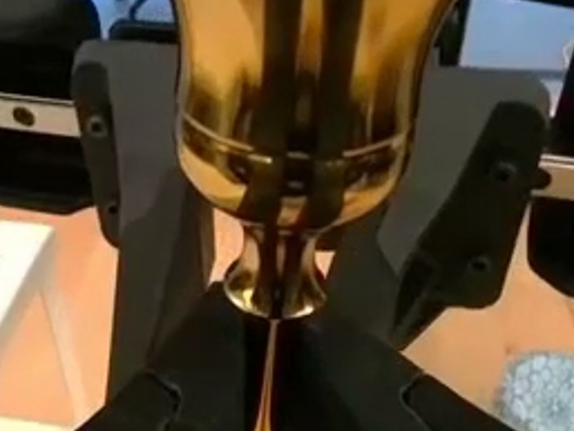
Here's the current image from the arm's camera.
**Question:** Tell me how far into the scene the surface at (389, 175) sits, measured from the camera.
**Answer:** Roughly 86 millimetres

**Question:** Report the depth value at the surface at (152, 385).
**Answer:** Roughly 71 millimetres

**Question:** Pick the farther one: the surface at (383, 242) or the surface at (190, 429).
**Answer:** The surface at (383, 242)

**Question:** Tell me whether the surface at (380, 302) is closer to the camera than the surface at (18, 282). True or false?
**Answer:** True

**Question:** Estimate how far from the lens the surface at (99, 94) is.
**Answer:** Roughly 148 millimetres

**Question:** Now find how far the surface at (380, 302) is from the surface at (190, 429).
**Answer:** Roughly 67 millimetres

